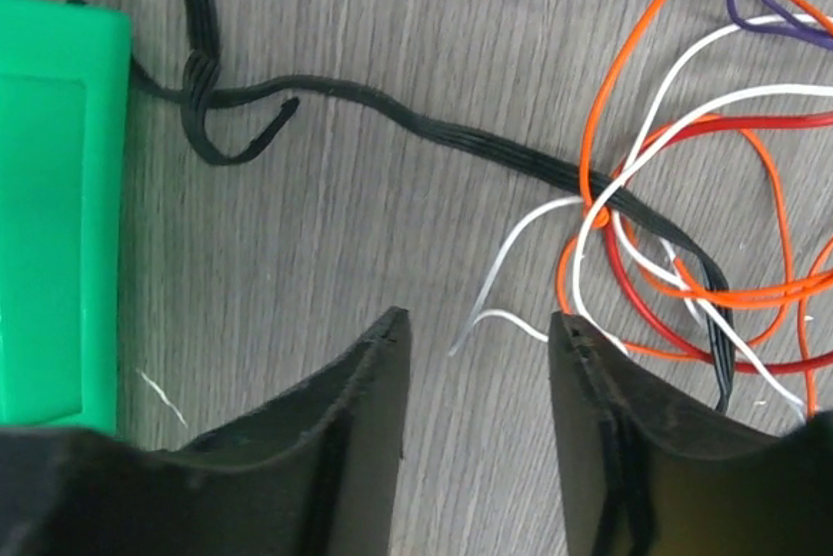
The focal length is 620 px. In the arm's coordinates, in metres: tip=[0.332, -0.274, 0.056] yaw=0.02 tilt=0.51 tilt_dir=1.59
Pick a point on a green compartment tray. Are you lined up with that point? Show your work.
Green compartment tray: at (9, 62)
Going straight down, the gripper lands at: (489, 257)
Error right in the picture ≈ -0.093 m
Error up in the picture ≈ 0.061 m
Picture right, in the arm's axes = (cos(yaw), sin(yaw)) = (cos(0.02), sin(0.02)) = (1.000, 0.020)
Picture up, in the arm's axes = (-sin(yaw), cos(yaw)) = (-0.020, 1.000)
Move = error right * picture right + error up * picture up = -0.093 * (1.000, 0.020) + 0.061 * (-0.020, 1.000) = (-0.094, 0.059) m
Goal = tip + move = (0.332, -0.274) + (-0.094, 0.059) = (0.238, -0.215) m
Length of the move = sqrt((-0.094)^2 + 0.059^2) = 0.111 m
Lined up (within 0.02 m)? 0.111 >= 0.02, so no
